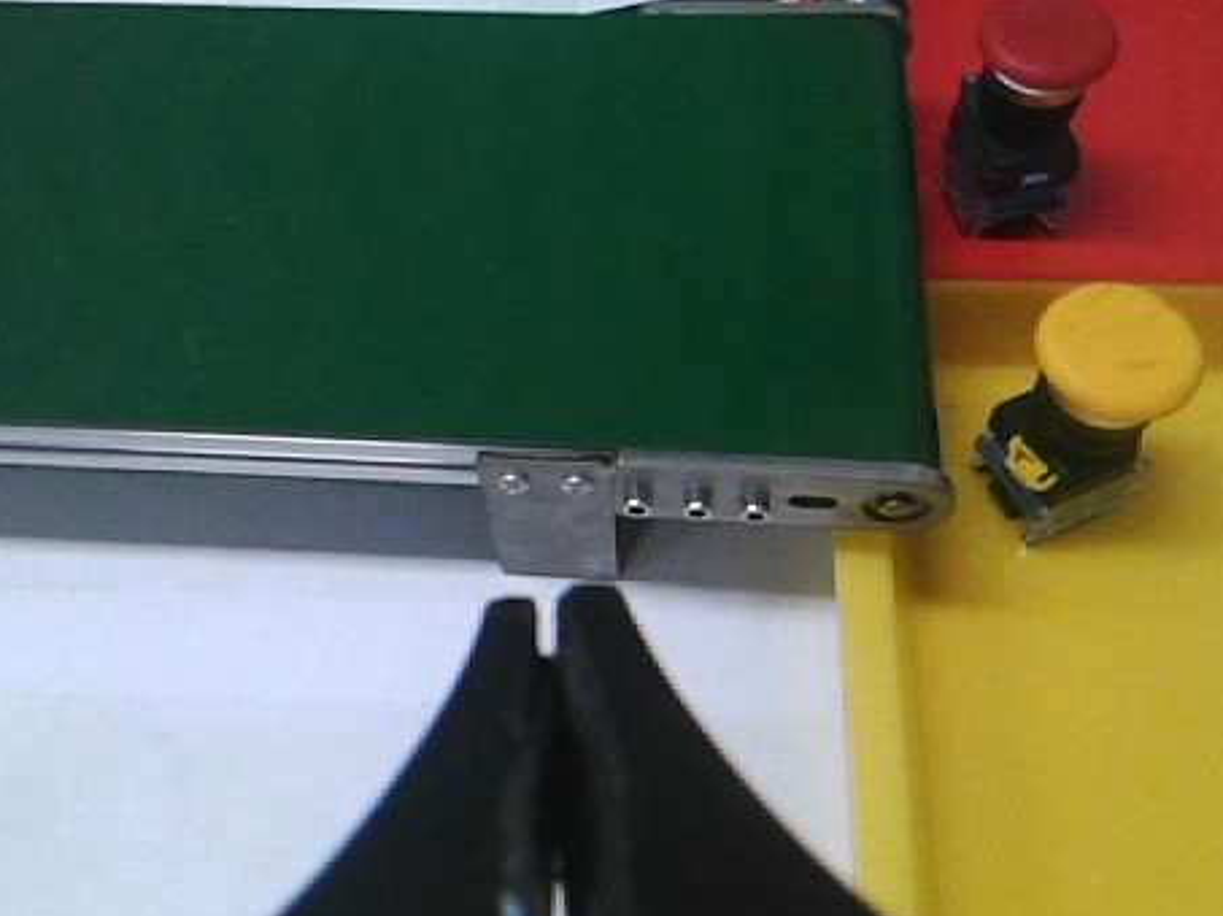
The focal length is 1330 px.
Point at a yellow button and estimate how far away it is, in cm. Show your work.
Location: (1119, 352)
Edges: (1050, 387), (1187, 318)
Size in pixels = sqrt((1187 - 1050)^2 + (387 - 318)^2) = 153 px
Real size: about 3.8 cm
Depth = focal length * real size / size in pixels = 1330 * 3.8 / 153 = 33.0 cm
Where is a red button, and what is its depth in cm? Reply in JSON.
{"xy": [1046, 39], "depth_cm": 37.4}
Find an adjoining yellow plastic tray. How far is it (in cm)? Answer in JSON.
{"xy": [1135, 728], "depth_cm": 34.4}
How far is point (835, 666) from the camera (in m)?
0.36
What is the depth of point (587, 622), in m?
0.10
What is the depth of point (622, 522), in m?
0.39
